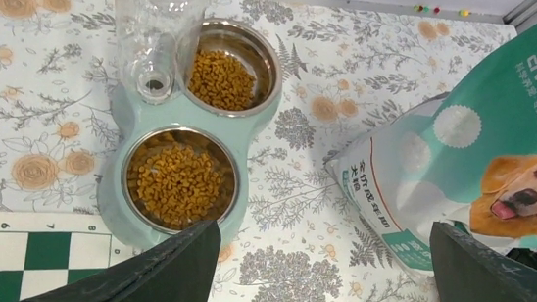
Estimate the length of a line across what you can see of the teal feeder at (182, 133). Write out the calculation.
Real size ~ 16.0 cm
Endpoints: (110, 111), (247, 153)
Size in the image = sqrt((247 - 110)**2 + (153 - 111)**2) = 143 px
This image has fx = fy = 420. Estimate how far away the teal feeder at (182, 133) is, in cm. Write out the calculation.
Depth = focal length * real size / size in the image = 420 * 16.0 / 143 = 47.0 cm
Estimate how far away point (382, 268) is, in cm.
57.2
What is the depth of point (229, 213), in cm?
45.4
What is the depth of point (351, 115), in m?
0.630
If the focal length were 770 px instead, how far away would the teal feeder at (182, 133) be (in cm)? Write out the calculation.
Depth = focal length * real size / size in the image = 770 * 16.0 / 143 = 86.2 cm
